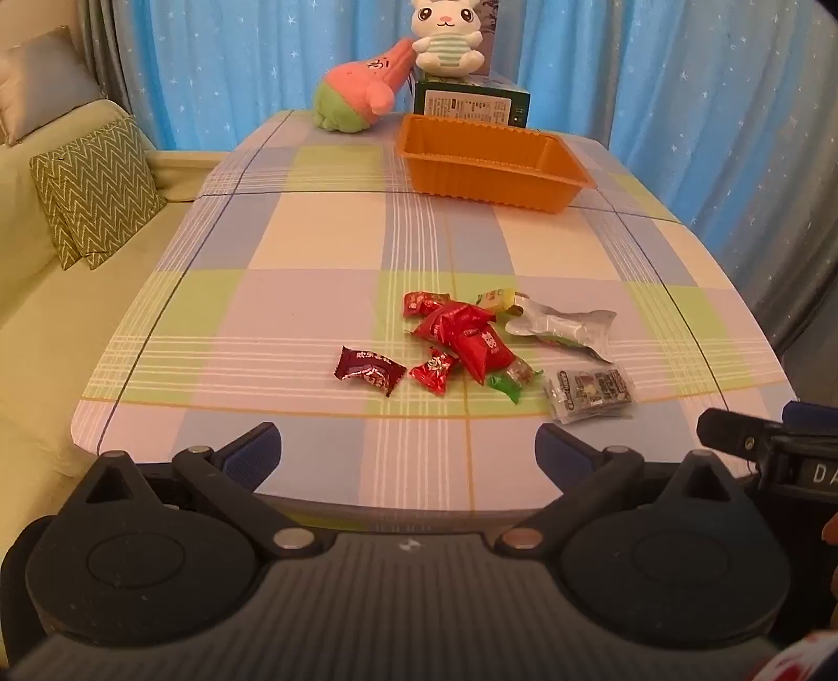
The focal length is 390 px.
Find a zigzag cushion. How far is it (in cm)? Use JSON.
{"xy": [97, 178], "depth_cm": 79.9}
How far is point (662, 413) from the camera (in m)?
0.299
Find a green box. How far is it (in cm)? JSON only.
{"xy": [493, 98], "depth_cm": 57.1}
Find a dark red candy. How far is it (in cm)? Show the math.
Pixel: (376, 370)
Endpoints: (339, 359), (399, 381)
Apparent size = √((399 − 339)² + (381 − 359)²) = 64 px
Actual size ≈ 4.9 cm
Depth = focal length × actual size ÷ apparent size = 390 × 4.9 ÷ 64 = 29.9 cm
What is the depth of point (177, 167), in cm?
103.8
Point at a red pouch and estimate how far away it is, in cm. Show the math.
Pixel: (481, 351)
Endpoints: (468, 331), (497, 370)
Apparent size = √((497 − 468)² + (370 − 331)²) = 49 px
Actual size ≈ 4.0 cm
Depth = focal length × actual size ÷ apparent size = 390 × 4.0 ÷ 49 = 31.8 cm
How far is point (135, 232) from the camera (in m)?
0.980
